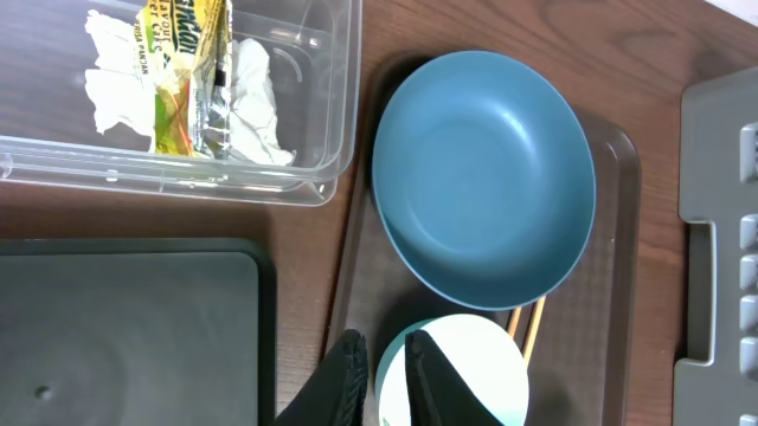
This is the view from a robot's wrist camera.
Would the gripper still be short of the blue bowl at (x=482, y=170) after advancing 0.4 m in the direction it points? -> Nope
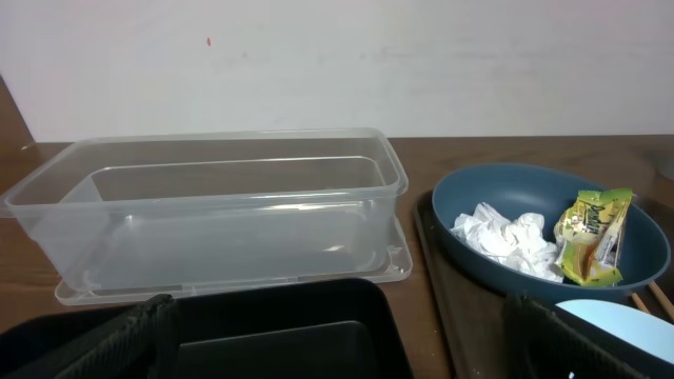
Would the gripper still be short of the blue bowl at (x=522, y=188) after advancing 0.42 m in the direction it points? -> Nope
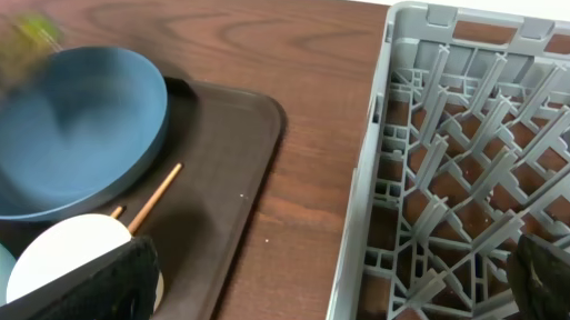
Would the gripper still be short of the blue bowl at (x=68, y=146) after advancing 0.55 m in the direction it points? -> Nope
